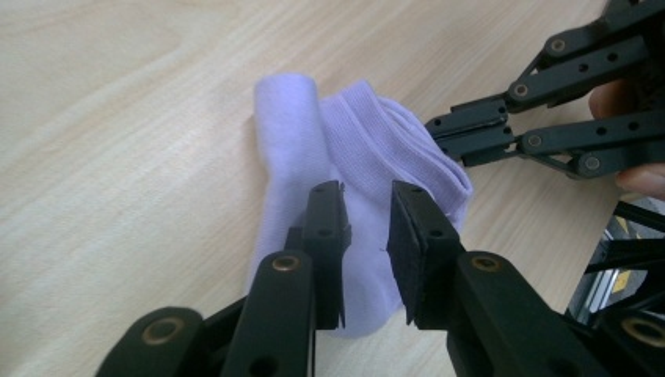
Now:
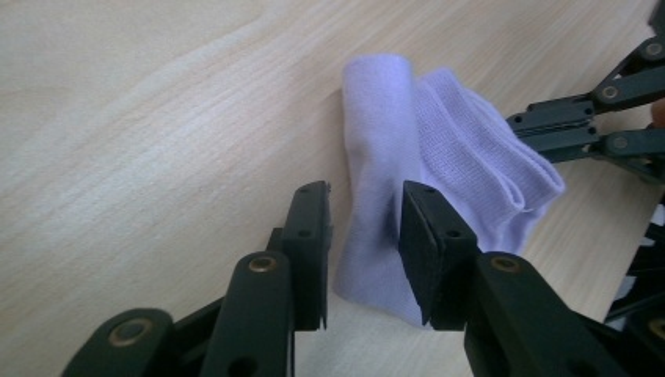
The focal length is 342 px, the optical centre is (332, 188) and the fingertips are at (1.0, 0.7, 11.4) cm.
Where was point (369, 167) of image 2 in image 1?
[271, 182]
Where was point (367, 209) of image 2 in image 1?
[269, 223]
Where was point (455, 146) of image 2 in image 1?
[368, 156]
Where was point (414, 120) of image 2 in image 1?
[319, 134]
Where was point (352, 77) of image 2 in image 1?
[259, 97]
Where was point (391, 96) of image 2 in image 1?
[291, 113]
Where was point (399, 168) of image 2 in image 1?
[300, 182]
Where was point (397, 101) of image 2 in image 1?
[297, 117]
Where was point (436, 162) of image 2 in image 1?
[352, 173]
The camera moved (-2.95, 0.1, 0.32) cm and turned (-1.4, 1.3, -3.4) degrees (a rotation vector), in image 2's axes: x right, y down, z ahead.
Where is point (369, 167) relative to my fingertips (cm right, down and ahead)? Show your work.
Same point in image 1: (271, 182)
Lens distortion: small
Without the rotation = (271, 182) rotated by (1.4, -1.3, 3.4) degrees = (264, 170)
Shift in x = 264 - 369 = -105 px
Pixels from centre = 264 - 332 = -68 px
Depth = (focal length * move right - pixels from centre * move ahead) / shift = (342 * (-2.95) - (-68) * 0.32) / (-105) = (-1008.9 - (-21.76)) / (-105) = -987.14 / (-105) = 9.4 cm
Right of the camera = (x - centre x) * depth / focal length = (369 - 332) * 9.4 / 342 = 1.0 cm
Down from the camera = (y - centre y) * depth / focal length = (167 - 188) * 9.4 / 342 = -0.6 cm
From the fingertips = (right, down, depth) - fingertips = (1.0, -0.6, 9.4) - (1.0, 0.7, 11.4) = (0.0, -1.3, -2.0) cm
Between the fingers? no
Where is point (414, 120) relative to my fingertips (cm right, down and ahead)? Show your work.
Same point in image 1: (319, 134)
Lens distortion: small
Without the rotation = (319, 134) rotated by (1.4, -1.3, 3.4) degrees = (315, 124)
Shift in x = 315 - 414 = -99 px
Pixels from centre = 315 - 332 = -17 px
Depth = (focal length * move right - pixels from centre * move ahead) / shift = (342 * (-2.95) - (-17) * 0.32) / (-99) = (-1008.9 - (-5.44)) / (-99) = -1003.46 / (-99) = 10.1 cm
Right of the camera = (x - centre x) * depth / focal length = (414 - 332) * 10.1 / 342 = 2.4 cm
Down from the camera = (y - centre y) * depth / focal length = (120 - 188) * 10.1 / 342 = -2.0 cm
From the fingertips = (right, down, depth) - fingertips = (2.4, -2.0, 10.1) - (1.0, 0.7, 11.4) = (1.4, -2.7, -1.3) cm
Between the fingers? no
